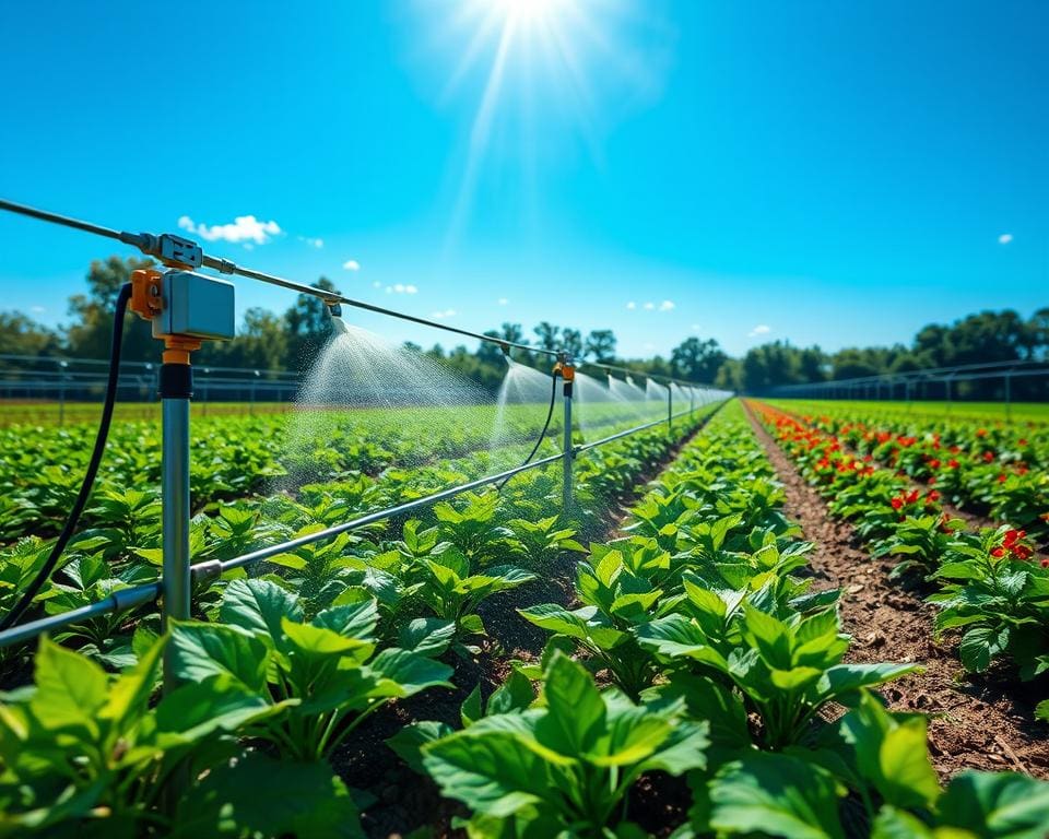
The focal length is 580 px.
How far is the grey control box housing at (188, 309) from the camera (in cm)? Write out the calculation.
Opposite edges: (152, 320), (234, 320)
Real size ~ 19.9 cm
Apparent size = 234 - 152 = 82 px
Depth = focal length * real size / apparent size = 580 * 19.9 / 82 = 140.8 cm
